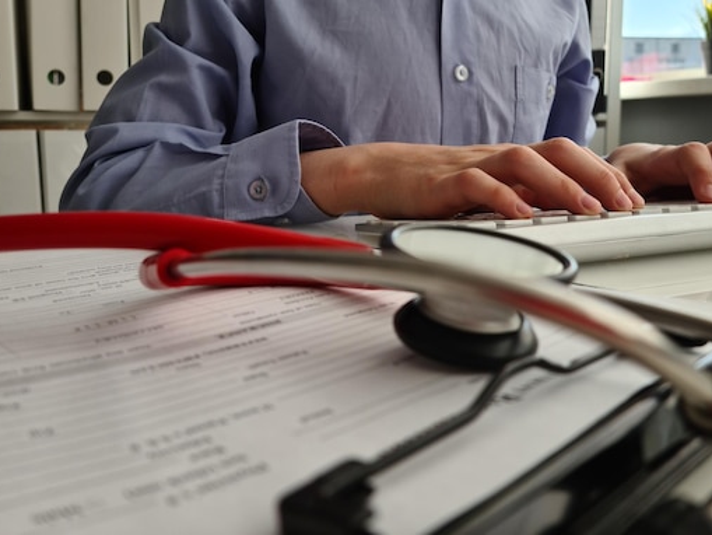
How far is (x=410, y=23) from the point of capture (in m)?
0.87

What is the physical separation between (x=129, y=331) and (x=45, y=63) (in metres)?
1.06

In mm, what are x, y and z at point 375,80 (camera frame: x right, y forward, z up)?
(23, 864, 215)

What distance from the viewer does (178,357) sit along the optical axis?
0.23 meters

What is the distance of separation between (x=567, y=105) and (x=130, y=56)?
701mm

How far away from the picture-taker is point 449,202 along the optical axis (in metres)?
0.54

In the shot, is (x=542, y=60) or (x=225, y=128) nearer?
(x=225, y=128)

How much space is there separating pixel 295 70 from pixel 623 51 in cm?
132

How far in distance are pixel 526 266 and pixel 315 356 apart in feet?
0.23

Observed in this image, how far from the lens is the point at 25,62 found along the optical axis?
120 centimetres

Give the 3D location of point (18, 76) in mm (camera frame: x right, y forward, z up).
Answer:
(-525, 1189, 298)

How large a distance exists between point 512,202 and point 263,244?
238 millimetres

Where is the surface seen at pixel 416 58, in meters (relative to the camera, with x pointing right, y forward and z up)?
(0.07, 0.87, 0.24)

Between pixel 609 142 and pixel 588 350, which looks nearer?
pixel 588 350

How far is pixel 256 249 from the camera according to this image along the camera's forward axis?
0.77 ft

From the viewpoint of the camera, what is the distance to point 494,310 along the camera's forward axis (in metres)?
0.21

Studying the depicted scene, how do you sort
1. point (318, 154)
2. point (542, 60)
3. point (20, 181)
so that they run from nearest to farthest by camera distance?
point (318, 154)
point (542, 60)
point (20, 181)

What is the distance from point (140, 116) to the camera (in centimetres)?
76

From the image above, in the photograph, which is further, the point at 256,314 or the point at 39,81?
the point at 39,81

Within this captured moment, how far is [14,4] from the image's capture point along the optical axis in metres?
1.16

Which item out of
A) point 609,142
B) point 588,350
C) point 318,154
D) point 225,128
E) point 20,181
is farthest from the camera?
point 609,142

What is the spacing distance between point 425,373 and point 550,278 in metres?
0.05

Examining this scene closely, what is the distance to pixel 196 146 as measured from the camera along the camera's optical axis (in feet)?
2.43
